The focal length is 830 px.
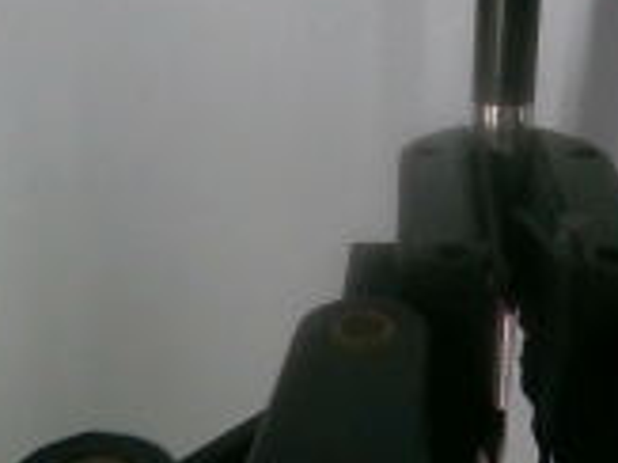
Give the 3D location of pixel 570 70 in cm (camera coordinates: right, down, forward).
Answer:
(4.5, -2.8, 13.5)

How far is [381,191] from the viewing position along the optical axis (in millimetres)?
154

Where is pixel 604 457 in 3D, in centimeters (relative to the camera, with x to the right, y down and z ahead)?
(2.8, 2.1, 7.6)

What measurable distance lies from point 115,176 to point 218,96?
28 mm

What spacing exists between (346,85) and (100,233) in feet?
0.203

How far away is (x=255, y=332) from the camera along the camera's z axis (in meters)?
0.173

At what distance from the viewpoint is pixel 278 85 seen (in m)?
0.152

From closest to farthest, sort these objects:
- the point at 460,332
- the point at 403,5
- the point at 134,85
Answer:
the point at 460,332 → the point at 403,5 → the point at 134,85

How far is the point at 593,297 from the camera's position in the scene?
0.234 feet

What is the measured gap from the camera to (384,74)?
0.477ft

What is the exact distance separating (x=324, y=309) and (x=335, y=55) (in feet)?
0.266

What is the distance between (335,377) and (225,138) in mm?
99

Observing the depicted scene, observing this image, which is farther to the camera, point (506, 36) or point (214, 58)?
point (214, 58)

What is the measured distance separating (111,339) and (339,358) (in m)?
0.124

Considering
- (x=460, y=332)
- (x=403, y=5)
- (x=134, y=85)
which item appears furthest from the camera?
(x=134, y=85)

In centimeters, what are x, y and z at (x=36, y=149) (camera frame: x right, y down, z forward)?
(-5.4, -1.7, 17.3)

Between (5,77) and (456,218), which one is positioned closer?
(456,218)

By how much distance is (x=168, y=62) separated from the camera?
15.7 cm

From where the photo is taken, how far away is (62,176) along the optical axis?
0.173 meters

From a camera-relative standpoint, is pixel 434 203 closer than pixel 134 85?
Yes

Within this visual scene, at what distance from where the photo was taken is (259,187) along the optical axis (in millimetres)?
161

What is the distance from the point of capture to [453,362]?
7.7 cm
